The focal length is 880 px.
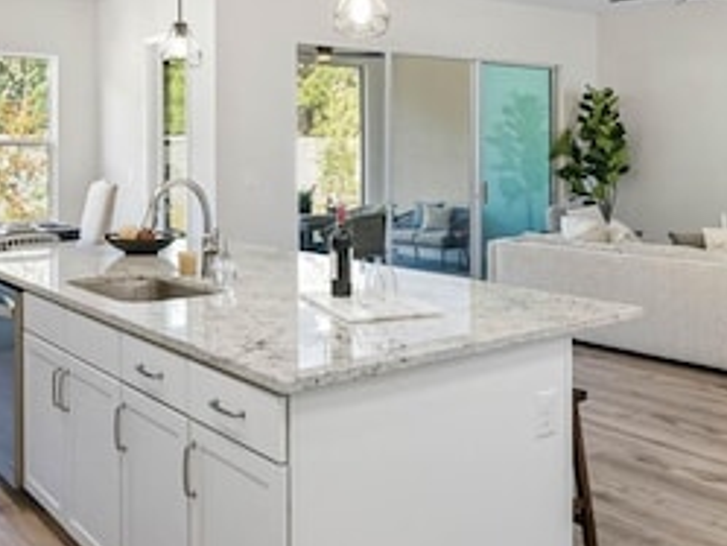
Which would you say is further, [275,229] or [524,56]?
[524,56]

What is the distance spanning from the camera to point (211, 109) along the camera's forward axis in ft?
21.3

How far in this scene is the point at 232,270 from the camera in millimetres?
3297

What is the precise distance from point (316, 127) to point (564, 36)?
3098 millimetres

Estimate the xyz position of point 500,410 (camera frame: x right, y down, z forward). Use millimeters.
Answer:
(366, 352, 2378)

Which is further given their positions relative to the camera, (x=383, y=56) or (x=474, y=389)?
(x=383, y=56)

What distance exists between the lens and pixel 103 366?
2.80m

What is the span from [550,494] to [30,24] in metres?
7.14

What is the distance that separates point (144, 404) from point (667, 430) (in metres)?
2.68

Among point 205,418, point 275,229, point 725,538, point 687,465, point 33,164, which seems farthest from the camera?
point 33,164

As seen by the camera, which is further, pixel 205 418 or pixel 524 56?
pixel 524 56

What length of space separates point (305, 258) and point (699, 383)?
2487 mm

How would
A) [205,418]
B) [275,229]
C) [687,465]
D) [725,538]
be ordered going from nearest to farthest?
1. [205,418]
2. [725,538]
3. [687,465]
4. [275,229]

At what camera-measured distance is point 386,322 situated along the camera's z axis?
2.44m

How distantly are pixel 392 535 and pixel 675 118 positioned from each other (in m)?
7.42

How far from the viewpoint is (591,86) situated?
9222 millimetres

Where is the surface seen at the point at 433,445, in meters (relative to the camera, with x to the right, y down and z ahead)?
(0.18, 0.41, 2.24)

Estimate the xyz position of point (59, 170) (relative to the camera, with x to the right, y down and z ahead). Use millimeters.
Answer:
(-2822, -982, 8339)

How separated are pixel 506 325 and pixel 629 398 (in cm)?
263

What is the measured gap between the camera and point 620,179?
9133 millimetres

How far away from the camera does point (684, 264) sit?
5.25 metres

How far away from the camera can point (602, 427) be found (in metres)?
4.29

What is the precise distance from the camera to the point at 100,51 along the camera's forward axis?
8.31 metres
